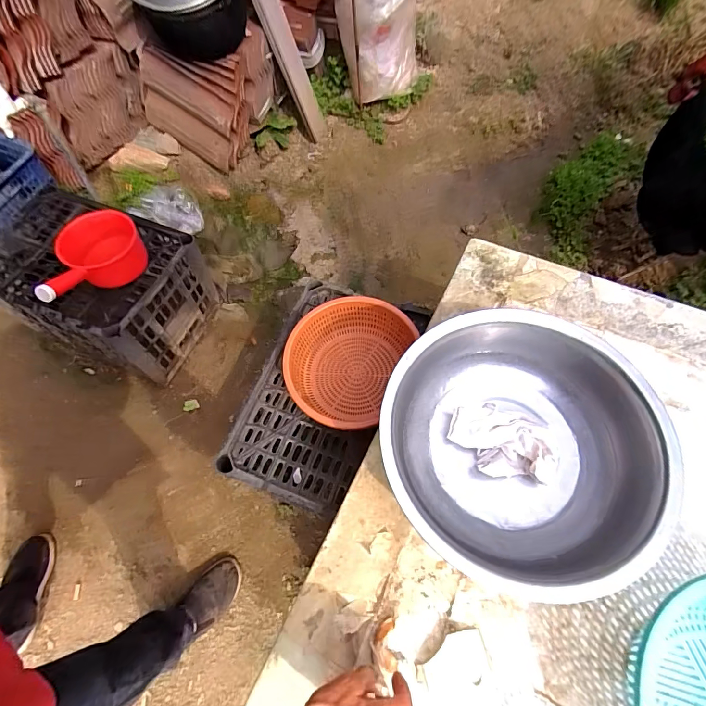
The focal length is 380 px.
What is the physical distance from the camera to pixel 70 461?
1.060 m

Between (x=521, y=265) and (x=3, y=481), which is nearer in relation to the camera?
(x=521, y=265)

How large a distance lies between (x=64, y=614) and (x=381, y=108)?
1.910 m

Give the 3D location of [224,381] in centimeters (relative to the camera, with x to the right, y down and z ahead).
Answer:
(-39.3, 8.6, 117.9)

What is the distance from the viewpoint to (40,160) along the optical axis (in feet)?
4.117

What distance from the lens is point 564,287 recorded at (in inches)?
26.42

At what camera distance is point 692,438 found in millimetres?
551

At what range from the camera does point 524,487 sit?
53.5 cm

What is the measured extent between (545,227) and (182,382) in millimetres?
1317

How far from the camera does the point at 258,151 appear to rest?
5.193 ft

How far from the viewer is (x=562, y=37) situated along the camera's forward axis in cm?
167.4

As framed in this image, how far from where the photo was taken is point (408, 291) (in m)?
1.333

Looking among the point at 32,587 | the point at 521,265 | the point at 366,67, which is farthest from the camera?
the point at 366,67

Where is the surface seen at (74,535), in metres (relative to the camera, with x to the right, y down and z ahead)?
(-0.710, 0.467, 0.981)

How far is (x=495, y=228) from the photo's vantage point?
142.7 cm

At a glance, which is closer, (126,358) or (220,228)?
(126,358)

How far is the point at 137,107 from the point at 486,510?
1836 millimetres

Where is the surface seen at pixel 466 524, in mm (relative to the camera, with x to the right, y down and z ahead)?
(148, 224, 502)

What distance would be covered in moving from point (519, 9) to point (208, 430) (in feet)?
7.025

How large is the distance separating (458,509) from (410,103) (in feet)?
5.328

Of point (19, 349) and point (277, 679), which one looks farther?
point (19, 349)

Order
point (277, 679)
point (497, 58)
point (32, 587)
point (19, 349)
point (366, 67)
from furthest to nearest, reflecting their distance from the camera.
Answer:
point (497, 58) > point (366, 67) > point (19, 349) > point (32, 587) > point (277, 679)

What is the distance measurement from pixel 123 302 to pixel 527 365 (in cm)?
94.3
